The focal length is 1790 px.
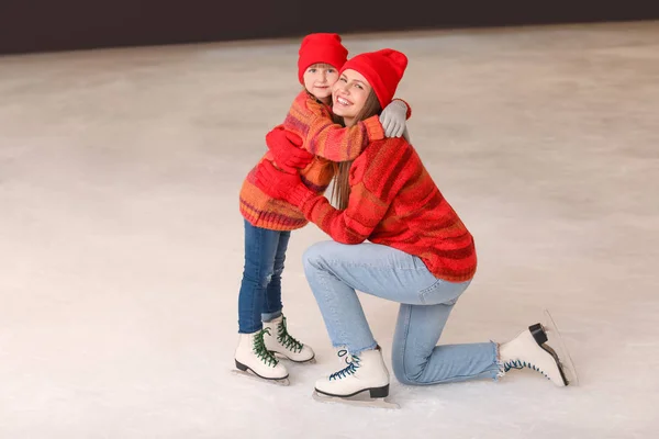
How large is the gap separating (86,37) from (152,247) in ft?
32.9

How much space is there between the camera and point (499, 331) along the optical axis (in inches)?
212

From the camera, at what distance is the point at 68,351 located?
530 centimetres

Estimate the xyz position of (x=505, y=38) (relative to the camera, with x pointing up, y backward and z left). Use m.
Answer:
(1.61, -15.97, -1.57)

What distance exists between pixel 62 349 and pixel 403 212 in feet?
4.81

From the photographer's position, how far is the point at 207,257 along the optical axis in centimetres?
658

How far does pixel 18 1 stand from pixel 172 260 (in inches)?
402

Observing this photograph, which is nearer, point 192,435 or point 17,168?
point 192,435

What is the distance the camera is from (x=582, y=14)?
685 inches

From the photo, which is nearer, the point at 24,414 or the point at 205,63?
the point at 24,414

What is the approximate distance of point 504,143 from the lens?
9469mm

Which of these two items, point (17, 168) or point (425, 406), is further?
point (17, 168)

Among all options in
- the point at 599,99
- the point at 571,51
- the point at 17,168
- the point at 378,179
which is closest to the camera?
the point at 378,179

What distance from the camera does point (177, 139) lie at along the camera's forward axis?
9.90 m

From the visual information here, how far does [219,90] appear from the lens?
12249 mm

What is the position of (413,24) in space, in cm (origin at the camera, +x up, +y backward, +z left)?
(189, -1735, -81)

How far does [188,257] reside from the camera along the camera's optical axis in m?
6.59

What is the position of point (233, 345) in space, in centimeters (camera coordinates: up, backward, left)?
(-37, -529, 28)

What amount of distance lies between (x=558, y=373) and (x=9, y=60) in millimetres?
11251

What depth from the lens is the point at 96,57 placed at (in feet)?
50.7

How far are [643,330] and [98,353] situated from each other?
63.5 inches

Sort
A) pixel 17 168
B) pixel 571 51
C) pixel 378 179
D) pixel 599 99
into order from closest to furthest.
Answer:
pixel 378 179 < pixel 17 168 < pixel 599 99 < pixel 571 51

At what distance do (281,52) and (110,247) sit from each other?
28.5ft
